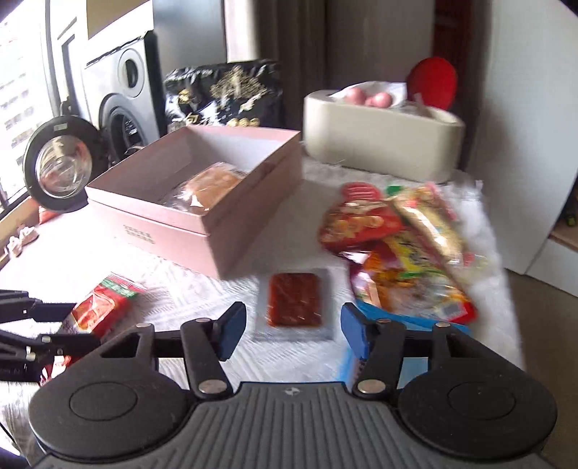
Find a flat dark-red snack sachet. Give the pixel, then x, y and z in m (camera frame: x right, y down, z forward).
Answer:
(294, 303), at (0.002, 0.046, 0.207)

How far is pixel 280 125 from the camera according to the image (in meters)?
0.39

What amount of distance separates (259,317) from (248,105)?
33.6 cm

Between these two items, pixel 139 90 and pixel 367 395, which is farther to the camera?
pixel 139 90

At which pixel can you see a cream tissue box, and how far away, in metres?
(379, 137), 0.333 metres

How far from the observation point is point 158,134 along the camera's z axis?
776 mm

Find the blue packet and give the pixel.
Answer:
(412,320)

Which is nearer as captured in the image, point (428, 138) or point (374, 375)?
point (374, 375)

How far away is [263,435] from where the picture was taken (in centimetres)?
4.2

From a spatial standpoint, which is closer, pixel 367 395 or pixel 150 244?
pixel 367 395

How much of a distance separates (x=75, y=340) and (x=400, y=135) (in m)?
0.41

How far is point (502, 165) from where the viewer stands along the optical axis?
698 mm

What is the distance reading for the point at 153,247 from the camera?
24.4 cm

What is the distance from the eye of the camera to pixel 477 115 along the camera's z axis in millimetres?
674

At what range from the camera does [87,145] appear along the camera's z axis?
3.039 ft

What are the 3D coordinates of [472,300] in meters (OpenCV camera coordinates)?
(0.164, 0.052, 0.202)

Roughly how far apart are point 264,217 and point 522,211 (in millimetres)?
1006

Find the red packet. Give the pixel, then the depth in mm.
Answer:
[101,307], 184 mm

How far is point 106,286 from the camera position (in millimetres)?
205

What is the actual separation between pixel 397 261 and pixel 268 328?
119 millimetres

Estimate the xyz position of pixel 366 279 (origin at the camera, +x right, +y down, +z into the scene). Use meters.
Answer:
(0.060, 0.029, 0.210)
